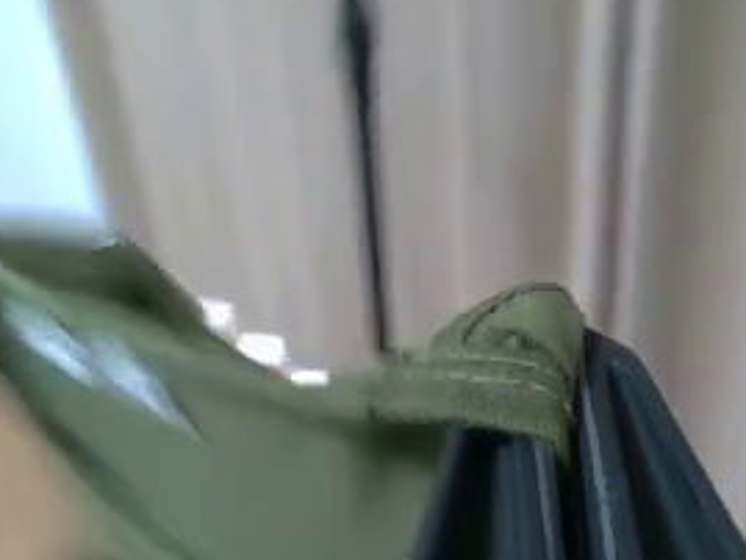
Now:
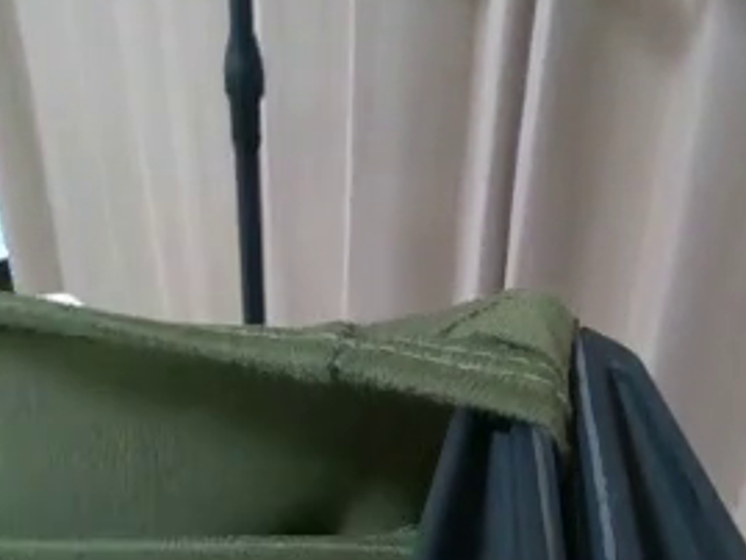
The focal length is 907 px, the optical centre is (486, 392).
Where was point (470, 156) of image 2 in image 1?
[574, 103]
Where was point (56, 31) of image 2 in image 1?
[152, 29]
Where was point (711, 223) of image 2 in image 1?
out of view
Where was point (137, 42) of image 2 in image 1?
[233, 29]
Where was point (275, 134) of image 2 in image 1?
[376, 103]
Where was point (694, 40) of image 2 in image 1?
out of view
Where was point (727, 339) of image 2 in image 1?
out of view
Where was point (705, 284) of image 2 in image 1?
out of view
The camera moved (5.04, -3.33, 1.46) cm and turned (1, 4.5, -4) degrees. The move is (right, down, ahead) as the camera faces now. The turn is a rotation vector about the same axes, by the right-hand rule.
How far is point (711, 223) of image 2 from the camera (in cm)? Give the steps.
Match in image 1: out of view, so can't triangulate
Depth by eye ≈ 73.0 cm
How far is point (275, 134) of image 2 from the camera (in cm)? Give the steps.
Match in image 1: (376, 103)
Lens distortion: small
Corrected for the turn = (376, 103) rotated by (-1, -4.5, 4) degrees = (324, 108)
Shift in x = 324 - 275 = 49 px
Pixels from centre = 324 - 486 = -162 px
Depth = (focal length × move right - pixels from centre × move ahead) / shift = (907 × 5.04 - (-162) × 1.46) / 49 = (4571.28 - (-236.52)) / 49 = 4807.8 / 49 = 98.1 cm
